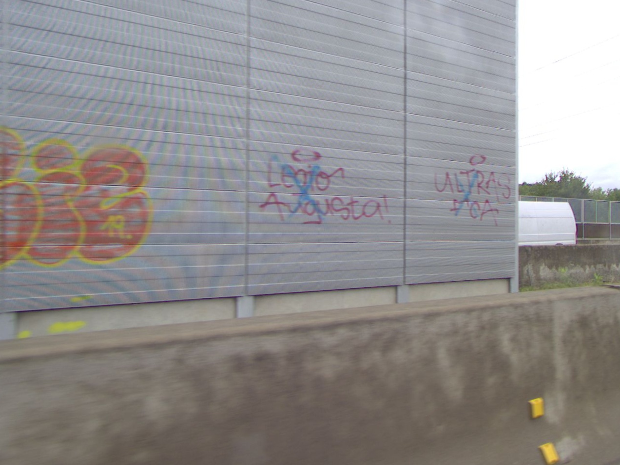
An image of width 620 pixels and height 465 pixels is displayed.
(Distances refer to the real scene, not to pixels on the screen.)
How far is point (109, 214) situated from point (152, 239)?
417 mm

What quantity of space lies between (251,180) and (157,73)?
4.17 ft

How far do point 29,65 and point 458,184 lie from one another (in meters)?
4.78

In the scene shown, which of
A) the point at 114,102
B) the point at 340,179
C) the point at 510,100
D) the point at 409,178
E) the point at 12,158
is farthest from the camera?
the point at 510,100

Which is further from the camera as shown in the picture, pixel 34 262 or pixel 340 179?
pixel 340 179

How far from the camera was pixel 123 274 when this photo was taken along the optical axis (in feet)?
14.2

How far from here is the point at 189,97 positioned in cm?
452

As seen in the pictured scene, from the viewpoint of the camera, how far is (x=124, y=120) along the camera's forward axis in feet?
14.0

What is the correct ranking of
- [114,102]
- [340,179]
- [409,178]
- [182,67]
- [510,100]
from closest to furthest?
[114,102] < [182,67] < [340,179] < [409,178] < [510,100]

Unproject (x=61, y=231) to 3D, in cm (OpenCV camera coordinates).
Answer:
(-205, -1, 408)

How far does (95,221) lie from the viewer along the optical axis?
421 cm

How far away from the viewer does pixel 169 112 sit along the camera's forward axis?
174 inches

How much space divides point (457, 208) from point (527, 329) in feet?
11.7

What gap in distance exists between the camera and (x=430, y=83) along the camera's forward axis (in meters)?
5.94

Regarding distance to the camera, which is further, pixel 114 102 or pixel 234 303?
pixel 234 303

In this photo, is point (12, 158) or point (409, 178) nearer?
point (12, 158)

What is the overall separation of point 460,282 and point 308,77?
321cm

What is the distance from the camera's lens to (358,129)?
5407 millimetres

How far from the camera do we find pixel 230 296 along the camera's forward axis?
480 centimetres

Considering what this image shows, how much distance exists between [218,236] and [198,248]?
22cm

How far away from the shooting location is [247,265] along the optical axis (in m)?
4.84

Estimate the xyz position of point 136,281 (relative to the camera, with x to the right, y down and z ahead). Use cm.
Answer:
(-153, 42, 434)

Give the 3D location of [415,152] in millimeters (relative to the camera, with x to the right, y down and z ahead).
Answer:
(1296, -942, 5811)
